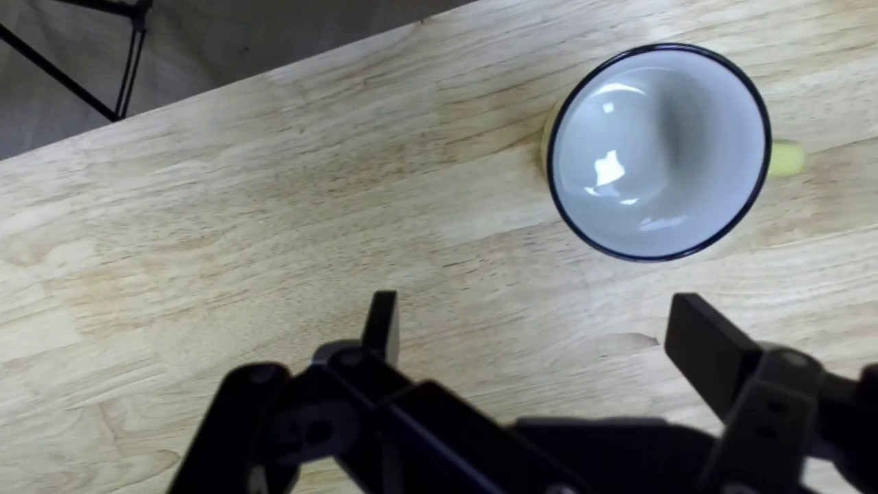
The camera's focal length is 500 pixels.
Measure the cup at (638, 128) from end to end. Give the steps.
Real span: about 9.5 cm
Edge pixels: (589, 73), (728, 231)
Apparent span = sqrt((728 - 589)^2 + (231 - 73)^2) = 210 px
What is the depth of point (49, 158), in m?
0.341
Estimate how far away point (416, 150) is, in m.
0.317
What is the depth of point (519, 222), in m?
0.324
